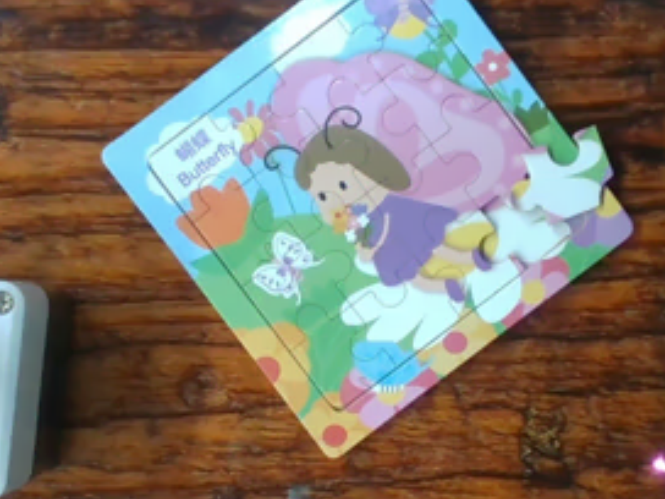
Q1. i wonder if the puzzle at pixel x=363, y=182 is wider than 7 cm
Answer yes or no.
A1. Yes.

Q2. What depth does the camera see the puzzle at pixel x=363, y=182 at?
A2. About 16.2 in.

